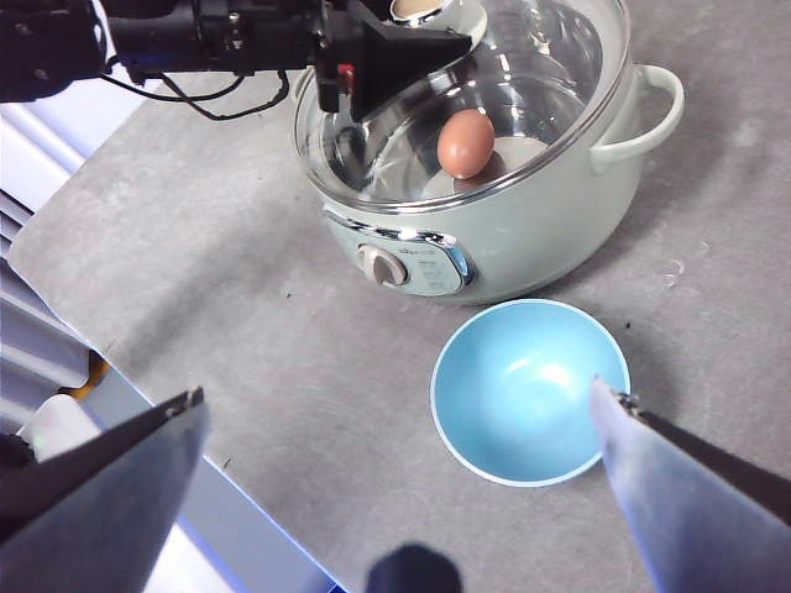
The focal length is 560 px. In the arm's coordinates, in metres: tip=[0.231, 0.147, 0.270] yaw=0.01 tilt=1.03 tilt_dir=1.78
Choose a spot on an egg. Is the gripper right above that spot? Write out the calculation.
Egg: at (465, 145)
Spot straight below the gripper: (539, 583)
Error right in the image ~ -0.004 m
Error up in the image ~ 0.282 m
Image right, in the arm's axes = (cos(yaw), sin(yaw)) = (cos(0.01), sin(0.01)) = (1.000, 0.010)
Image up, in the arm's axes = (-sin(yaw), cos(yaw)) = (-0.010, 1.000)
Move = error right * image right + error up * image up = -0.004 * (1.000, 0.010) + 0.282 * (-0.010, 1.000) = (-0.007, 0.282) m
New position = tip + move = (0.231, 0.147) + (-0.007, 0.282) = (0.224, 0.429) m
Distance to move = sqrt((-0.007)**2 + 0.282**2) = 0.282 m
Lined up (within 0.02 m)? 0.282 >= 0.02, so no
